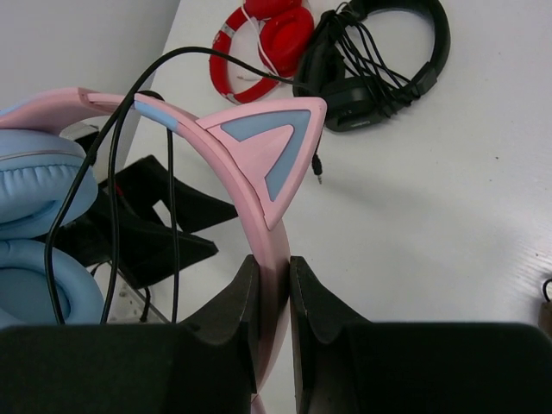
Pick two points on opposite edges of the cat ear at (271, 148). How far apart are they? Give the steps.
Actual size ≈ 3.8 cm
Opposite edges: (240, 170), (324, 112)
Apparent size = √((324 - 240)² + (170 - 112)²) = 102 px
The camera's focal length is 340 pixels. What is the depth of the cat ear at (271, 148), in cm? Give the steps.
Depth = focal length × actual size / apparent size = 340 × 3.8 / 102 = 12.7 cm
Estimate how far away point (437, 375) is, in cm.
3.1
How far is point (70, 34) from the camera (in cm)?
64.9
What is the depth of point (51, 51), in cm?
63.8
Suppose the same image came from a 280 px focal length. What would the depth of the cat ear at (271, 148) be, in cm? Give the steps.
Depth = focal length × actual size / apparent size = 280 × 3.8 / 102 = 10.4 cm
